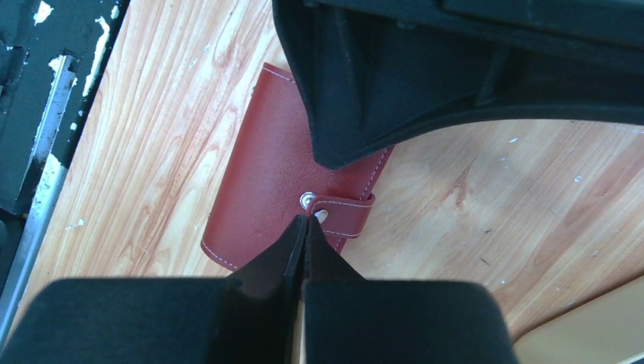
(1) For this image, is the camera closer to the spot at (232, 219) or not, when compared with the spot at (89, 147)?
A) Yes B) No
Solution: A)
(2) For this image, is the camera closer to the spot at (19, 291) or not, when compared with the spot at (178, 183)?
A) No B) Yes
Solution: A)
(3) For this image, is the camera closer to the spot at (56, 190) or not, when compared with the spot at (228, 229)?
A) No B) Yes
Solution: A)
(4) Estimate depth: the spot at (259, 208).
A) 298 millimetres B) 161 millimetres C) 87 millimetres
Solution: B)
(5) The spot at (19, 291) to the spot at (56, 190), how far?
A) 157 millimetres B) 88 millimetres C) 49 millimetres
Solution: B)
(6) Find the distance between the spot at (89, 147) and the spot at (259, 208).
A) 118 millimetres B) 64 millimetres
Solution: A)
